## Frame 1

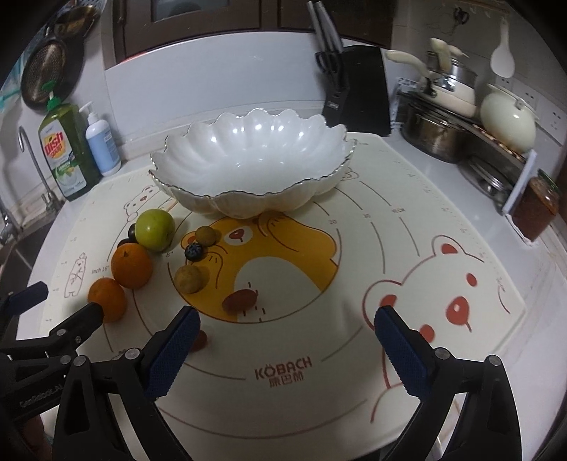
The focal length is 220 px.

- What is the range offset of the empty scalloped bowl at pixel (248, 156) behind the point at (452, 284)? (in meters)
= 0.156
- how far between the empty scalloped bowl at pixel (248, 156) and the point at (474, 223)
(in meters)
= 0.413
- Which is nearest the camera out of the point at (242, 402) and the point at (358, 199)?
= point at (242, 402)
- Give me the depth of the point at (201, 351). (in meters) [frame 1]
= 0.157
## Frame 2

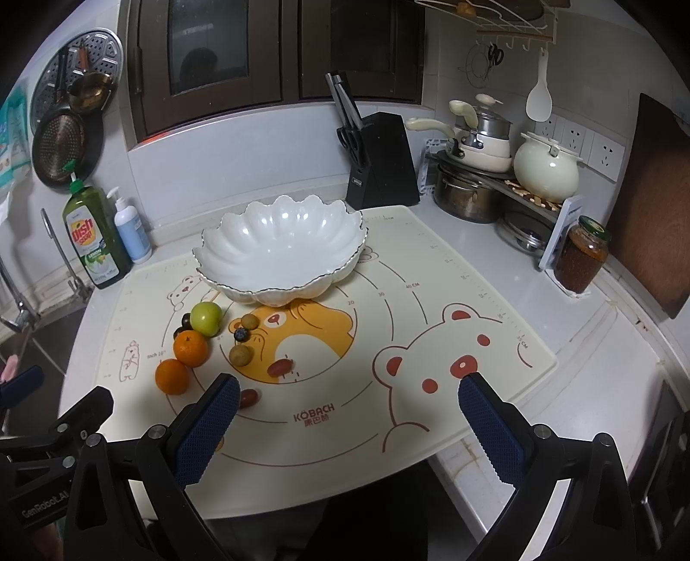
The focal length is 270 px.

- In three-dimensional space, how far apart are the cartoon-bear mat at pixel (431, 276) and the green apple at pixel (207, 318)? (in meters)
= 0.352
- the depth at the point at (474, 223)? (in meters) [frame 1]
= 0.272
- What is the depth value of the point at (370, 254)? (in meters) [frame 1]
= 0.227
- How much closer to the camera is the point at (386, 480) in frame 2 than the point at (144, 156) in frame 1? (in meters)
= 0.192
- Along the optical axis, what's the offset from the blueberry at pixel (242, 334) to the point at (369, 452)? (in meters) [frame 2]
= -0.091
